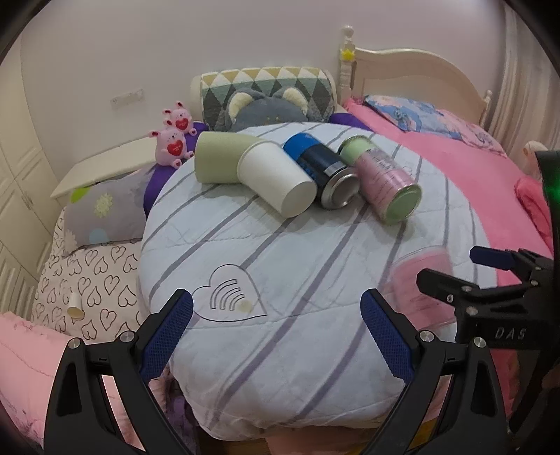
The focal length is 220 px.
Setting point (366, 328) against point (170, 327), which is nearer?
point (170, 327)

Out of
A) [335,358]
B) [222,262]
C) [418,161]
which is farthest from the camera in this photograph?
[418,161]

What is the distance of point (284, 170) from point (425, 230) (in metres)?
0.206

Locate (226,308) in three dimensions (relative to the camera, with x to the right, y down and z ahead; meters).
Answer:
(-0.044, 0.070, 0.182)

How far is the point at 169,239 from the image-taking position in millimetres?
237

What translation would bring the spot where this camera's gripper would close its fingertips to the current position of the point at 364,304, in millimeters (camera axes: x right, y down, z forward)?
(50, 6, -23)

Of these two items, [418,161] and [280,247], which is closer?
[280,247]

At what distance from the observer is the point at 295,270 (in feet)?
0.688

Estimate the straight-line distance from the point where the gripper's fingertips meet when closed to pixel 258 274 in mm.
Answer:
78

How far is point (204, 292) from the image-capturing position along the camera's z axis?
19.2 centimetres

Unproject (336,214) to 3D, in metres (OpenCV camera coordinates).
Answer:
(0.078, -0.019, 0.264)

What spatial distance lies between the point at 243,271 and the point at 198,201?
0.129 meters

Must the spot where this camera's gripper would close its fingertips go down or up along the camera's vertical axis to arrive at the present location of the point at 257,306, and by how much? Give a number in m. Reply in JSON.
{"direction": "down", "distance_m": 0.033}

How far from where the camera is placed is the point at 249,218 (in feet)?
0.847

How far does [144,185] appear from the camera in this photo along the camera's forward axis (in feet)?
2.517

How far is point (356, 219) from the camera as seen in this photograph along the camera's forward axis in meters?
0.260

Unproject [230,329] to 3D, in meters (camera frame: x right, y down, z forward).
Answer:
(-0.038, 0.085, 0.169)

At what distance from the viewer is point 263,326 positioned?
0.171m

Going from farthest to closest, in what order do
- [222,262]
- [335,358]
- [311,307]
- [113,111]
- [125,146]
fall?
[125,146] > [113,111] > [222,262] > [311,307] > [335,358]

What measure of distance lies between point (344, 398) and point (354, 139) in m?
0.318

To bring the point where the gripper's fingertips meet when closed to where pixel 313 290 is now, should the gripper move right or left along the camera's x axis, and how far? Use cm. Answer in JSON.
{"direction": "right", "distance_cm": 3.6}

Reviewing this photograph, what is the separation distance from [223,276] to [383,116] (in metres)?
1.193

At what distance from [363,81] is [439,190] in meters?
1.120

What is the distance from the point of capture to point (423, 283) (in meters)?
0.123

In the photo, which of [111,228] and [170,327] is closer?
[170,327]

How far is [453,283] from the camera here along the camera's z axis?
3.81 inches

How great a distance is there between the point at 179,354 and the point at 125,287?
67.4cm
